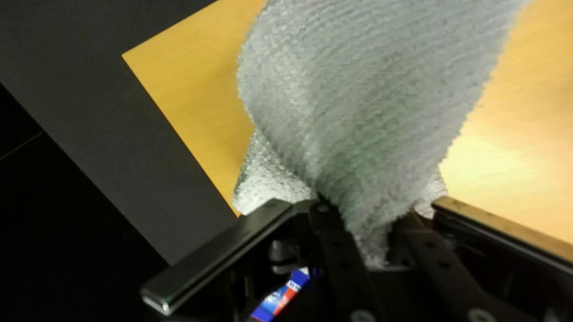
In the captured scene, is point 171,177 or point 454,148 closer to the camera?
point 454,148

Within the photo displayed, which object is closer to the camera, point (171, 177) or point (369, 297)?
point (369, 297)

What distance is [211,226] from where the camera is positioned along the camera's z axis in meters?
1.984

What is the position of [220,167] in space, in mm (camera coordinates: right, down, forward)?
(-128, 9, 621)

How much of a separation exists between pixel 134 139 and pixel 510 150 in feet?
5.438

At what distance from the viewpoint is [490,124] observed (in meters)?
0.457

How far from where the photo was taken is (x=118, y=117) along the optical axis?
5.357 feet

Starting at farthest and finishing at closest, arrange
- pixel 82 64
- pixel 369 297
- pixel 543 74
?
pixel 82 64, pixel 543 74, pixel 369 297

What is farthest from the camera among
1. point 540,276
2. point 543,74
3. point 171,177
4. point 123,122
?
point 171,177

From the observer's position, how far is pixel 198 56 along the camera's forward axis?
495 millimetres

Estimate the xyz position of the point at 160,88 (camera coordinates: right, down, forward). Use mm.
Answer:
(-211, -123, 542)

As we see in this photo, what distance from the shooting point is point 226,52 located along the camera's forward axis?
1.585 feet

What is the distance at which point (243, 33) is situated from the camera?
1.515ft

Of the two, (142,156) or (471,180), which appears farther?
(142,156)

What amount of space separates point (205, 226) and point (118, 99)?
2.853 ft

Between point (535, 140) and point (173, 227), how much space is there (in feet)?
6.494

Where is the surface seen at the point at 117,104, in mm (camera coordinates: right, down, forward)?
(-821, -280, 1584)

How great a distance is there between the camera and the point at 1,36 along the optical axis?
1.467m

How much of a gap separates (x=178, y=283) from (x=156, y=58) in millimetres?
501

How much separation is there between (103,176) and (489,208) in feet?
6.473

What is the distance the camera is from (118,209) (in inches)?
82.91

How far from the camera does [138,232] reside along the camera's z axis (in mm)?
2183

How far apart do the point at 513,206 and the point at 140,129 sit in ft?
5.231
